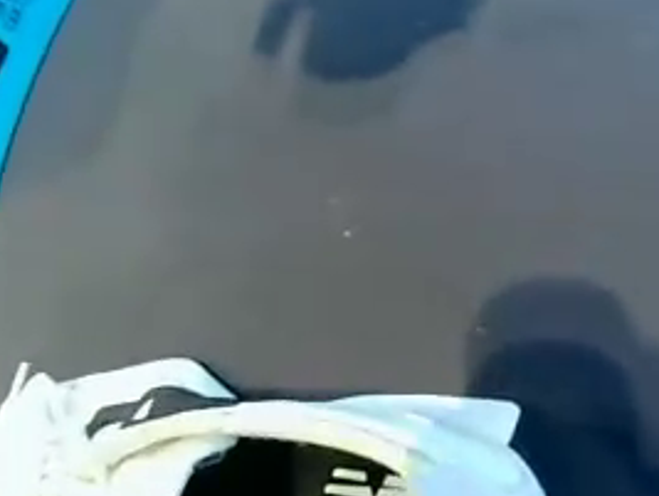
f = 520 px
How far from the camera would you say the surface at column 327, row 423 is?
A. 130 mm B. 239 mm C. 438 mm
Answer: A. 130 mm
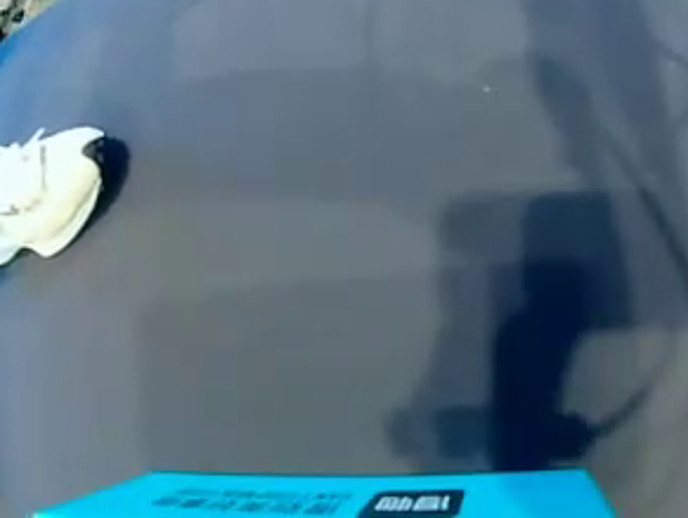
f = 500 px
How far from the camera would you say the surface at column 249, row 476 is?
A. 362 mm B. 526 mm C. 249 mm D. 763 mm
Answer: A. 362 mm
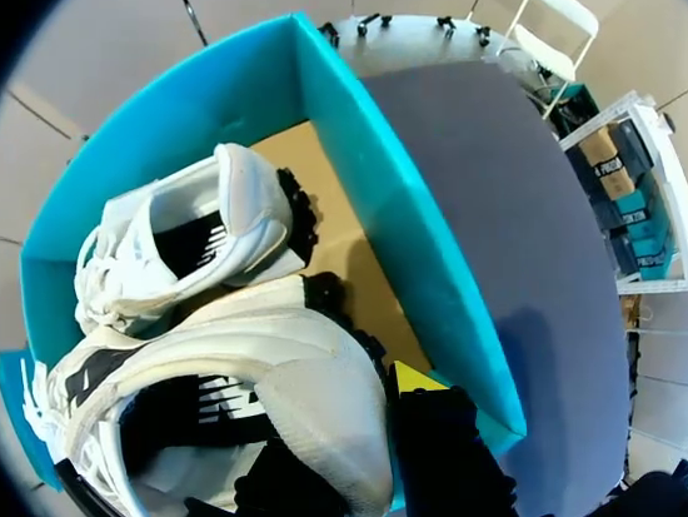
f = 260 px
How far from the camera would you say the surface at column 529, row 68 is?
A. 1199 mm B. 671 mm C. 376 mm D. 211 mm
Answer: A. 1199 mm
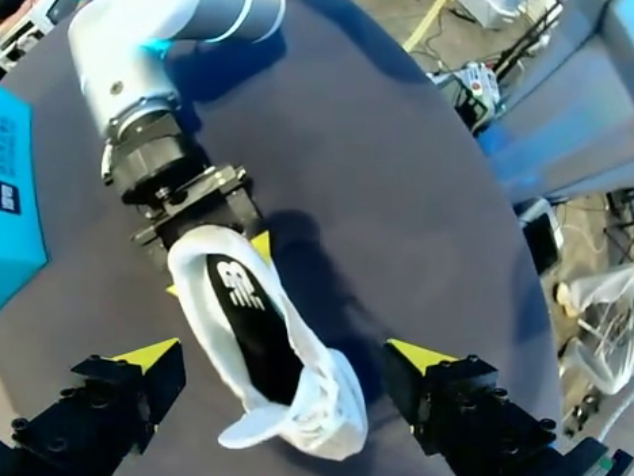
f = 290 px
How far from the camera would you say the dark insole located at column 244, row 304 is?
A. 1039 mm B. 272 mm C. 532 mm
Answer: B. 272 mm
